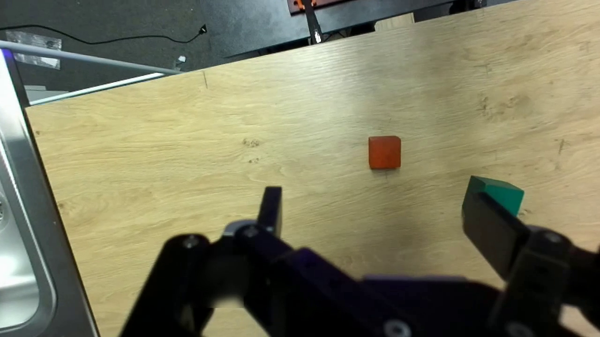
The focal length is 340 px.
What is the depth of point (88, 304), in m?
0.587
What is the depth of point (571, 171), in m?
0.476
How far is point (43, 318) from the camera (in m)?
0.597
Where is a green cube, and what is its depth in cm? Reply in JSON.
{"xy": [503, 191], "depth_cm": 44.3}
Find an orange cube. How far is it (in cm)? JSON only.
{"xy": [384, 144], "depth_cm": 48.5}
